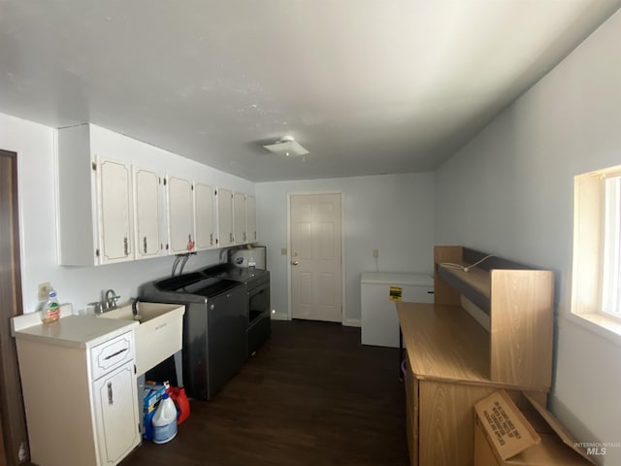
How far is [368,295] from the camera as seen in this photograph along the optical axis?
3320 millimetres

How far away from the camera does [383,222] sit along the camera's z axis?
3756mm

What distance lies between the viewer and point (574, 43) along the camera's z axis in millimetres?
1020

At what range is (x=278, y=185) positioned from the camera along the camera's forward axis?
411 centimetres

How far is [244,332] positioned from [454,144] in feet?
9.53

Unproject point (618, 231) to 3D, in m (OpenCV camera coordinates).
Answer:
(1.27, -0.01, 1.03)

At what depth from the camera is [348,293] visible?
389 cm

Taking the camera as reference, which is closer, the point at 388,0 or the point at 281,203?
the point at 388,0

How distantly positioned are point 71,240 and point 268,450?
6.79 feet

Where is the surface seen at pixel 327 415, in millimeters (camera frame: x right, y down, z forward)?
(142, 1518, 2072)

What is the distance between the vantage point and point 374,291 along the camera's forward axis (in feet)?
10.8

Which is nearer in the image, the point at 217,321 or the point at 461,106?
the point at 461,106

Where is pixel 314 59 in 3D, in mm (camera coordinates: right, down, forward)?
(19, -757, 1086)

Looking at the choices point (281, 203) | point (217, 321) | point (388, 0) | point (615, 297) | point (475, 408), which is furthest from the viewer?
point (281, 203)

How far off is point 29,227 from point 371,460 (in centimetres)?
280

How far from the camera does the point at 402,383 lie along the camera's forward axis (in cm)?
246

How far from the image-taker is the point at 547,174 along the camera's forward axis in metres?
1.23

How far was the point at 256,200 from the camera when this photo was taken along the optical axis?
4.21 metres

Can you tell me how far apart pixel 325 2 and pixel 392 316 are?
3231mm

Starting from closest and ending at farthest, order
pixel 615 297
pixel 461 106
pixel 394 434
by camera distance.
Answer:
pixel 615 297 → pixel 461 106 → pixel 394 434

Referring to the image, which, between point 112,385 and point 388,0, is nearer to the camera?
point 388,0

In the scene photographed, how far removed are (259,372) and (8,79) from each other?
2.83 m

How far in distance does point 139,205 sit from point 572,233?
9.14 ft
